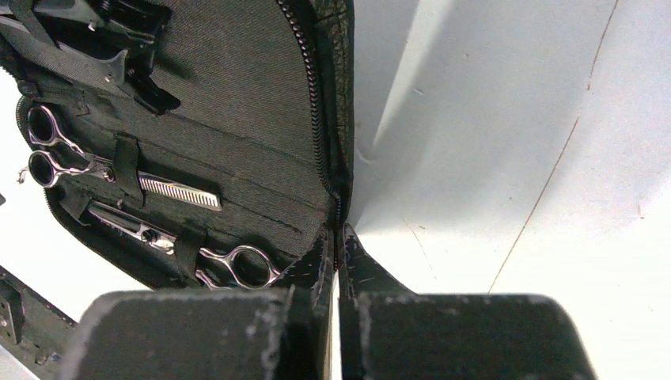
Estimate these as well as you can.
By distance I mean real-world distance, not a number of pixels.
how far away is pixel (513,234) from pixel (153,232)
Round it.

Pixel (153,232) and pixel (513,234) are 7 in apart.

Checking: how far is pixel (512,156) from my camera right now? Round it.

The distance between the lens and pixel (512,156) is 5 in.

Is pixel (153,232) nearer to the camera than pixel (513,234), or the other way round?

When pixel (513,234) and pixel (153,232) are compared by distance to the camera, the closer is pixel (513,234).

